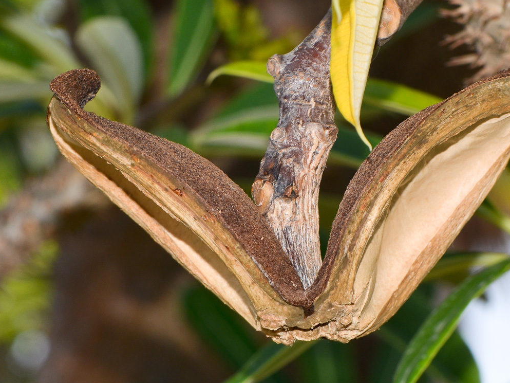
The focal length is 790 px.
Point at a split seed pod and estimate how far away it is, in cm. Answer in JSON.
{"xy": [364, 225], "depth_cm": 27.9}
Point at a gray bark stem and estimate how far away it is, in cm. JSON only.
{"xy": [299, 149], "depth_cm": 30.1}
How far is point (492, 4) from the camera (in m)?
0.395
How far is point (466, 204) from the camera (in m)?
0.306
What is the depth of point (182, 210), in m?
0.282
